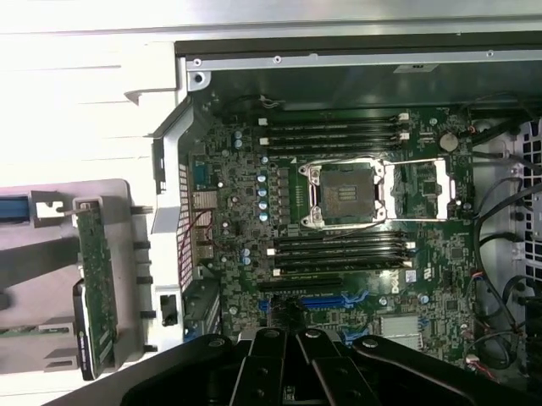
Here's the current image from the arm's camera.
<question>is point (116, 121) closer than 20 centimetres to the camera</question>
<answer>No</answer>
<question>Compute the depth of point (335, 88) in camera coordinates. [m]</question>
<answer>0.277 metres</answer>
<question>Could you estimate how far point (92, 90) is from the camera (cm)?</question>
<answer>36.9 centimetres</answer>
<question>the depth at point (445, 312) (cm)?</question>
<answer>37.0 centimetres</answer>
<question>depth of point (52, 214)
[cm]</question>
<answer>25.0 centimetres</answer>
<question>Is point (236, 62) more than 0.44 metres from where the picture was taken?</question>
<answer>No</answer>
